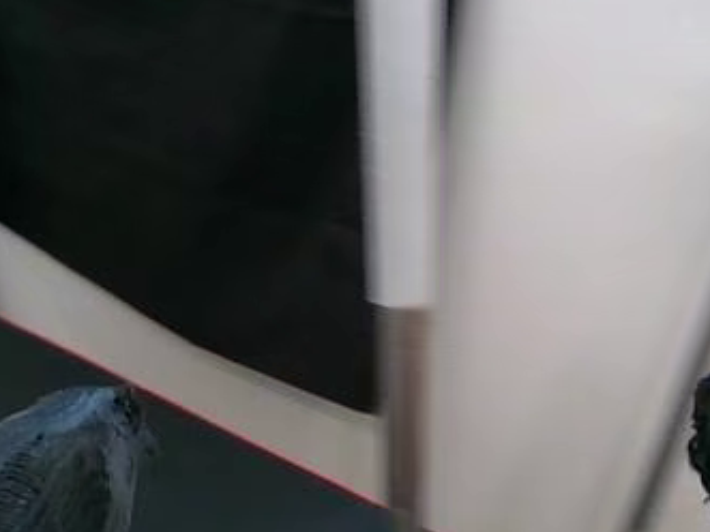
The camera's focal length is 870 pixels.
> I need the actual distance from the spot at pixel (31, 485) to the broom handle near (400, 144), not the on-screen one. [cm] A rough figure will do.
Just about 22 cm.
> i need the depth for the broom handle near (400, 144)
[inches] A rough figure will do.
Around 11 in.
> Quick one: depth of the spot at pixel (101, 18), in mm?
Close to 876 mm.
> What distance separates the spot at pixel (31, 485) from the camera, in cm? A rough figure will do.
It's roughly 7 cm from the lens.
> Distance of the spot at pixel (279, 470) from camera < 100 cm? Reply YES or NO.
YES
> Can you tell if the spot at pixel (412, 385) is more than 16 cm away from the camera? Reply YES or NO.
YES
